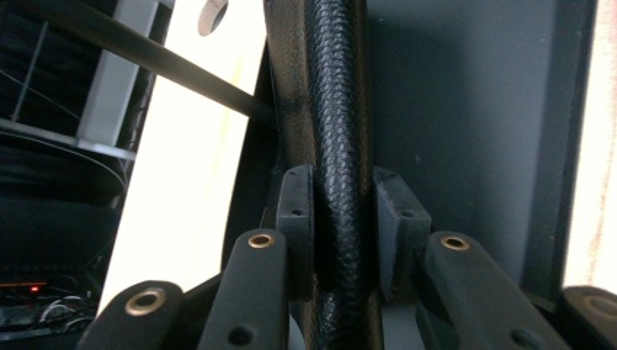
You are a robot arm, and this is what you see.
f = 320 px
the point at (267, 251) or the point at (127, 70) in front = the point at (267, 251)
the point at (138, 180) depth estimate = 33.2 centimetres
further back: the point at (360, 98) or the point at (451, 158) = the point at (451, 158)
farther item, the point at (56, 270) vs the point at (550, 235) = the point at (56, 270)
